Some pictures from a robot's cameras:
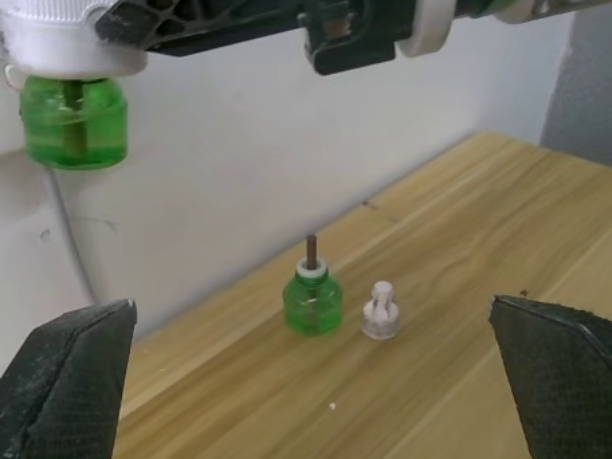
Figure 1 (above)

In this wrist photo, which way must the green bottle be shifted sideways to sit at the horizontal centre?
Right
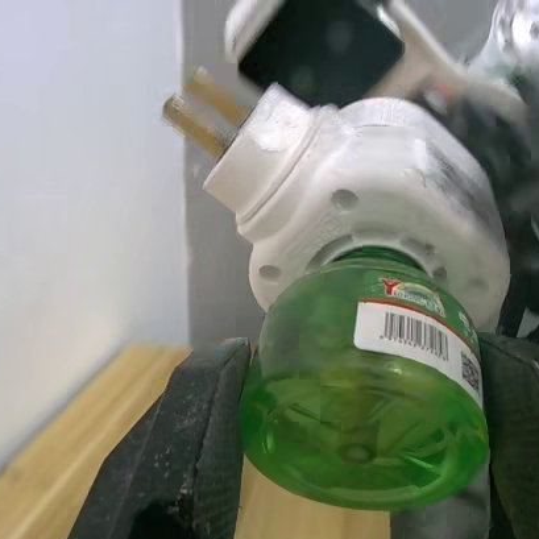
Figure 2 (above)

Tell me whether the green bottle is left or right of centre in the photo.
Right
